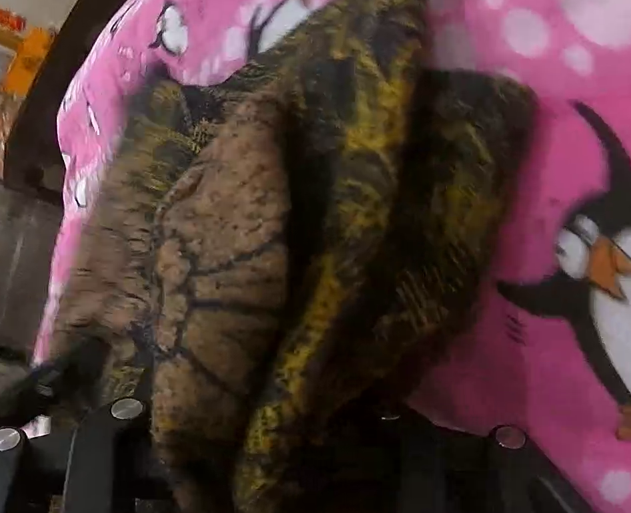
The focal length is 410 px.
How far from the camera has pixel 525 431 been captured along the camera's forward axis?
0.074 m

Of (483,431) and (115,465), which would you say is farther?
(483,431)

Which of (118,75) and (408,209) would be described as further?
(118,75)

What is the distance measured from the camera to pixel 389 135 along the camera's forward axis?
80mm

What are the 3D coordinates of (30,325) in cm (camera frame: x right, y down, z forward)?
(-159.9, 43.3, 190.4)

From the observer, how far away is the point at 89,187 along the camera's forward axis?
1.216 ft

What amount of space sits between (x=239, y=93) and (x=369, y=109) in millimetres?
71

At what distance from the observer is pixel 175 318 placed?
85mm

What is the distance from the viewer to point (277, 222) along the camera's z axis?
81 mm

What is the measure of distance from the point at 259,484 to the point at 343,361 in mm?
31

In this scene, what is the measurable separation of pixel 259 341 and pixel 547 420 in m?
0.063

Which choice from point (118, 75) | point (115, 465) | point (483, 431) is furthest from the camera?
point (118, 75)

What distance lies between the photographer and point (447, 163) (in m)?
0.082

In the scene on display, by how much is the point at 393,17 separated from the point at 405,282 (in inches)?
2.35

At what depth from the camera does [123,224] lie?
0.601 ft

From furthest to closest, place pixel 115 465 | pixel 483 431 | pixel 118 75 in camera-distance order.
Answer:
pixel 118 75
pixel 483 431
pixel 115 465

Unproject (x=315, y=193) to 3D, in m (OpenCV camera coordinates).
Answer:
(0.000, -0.013, 0.087)

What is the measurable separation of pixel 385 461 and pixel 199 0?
203 mm

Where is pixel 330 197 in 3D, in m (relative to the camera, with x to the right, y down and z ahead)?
(0.003, -0.012, 0.085)

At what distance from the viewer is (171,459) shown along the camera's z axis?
0.073m

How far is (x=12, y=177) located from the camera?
158.0 centimetres
